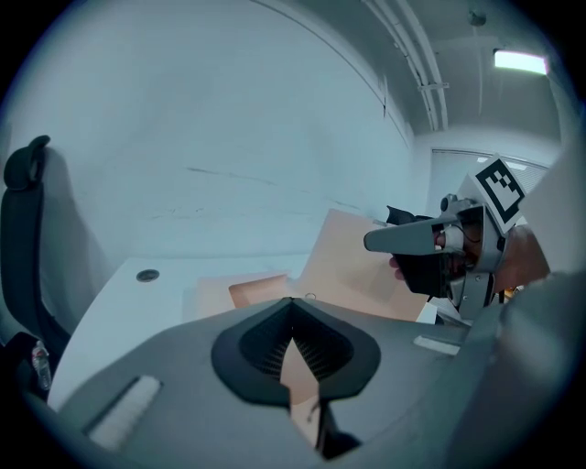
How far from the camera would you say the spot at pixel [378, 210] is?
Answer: It's 113.4 cm away.
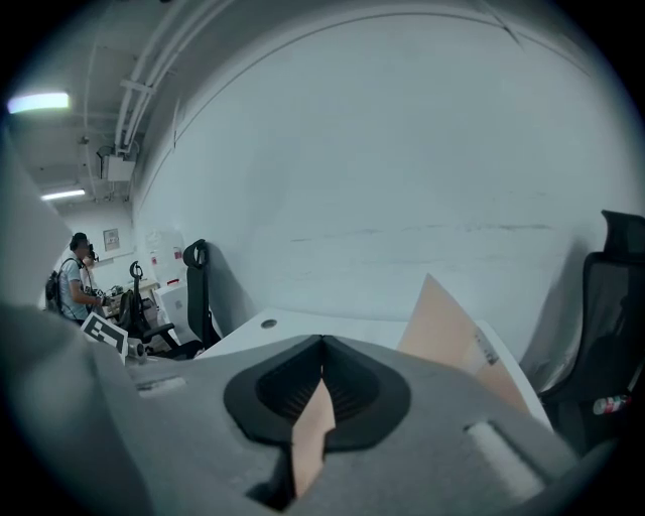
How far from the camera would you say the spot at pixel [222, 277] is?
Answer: It's 81.5 cm away.
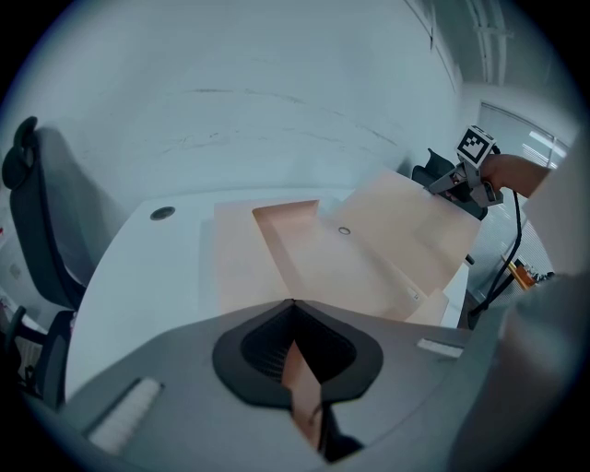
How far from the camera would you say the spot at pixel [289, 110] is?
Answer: It's 36.4 cm away.
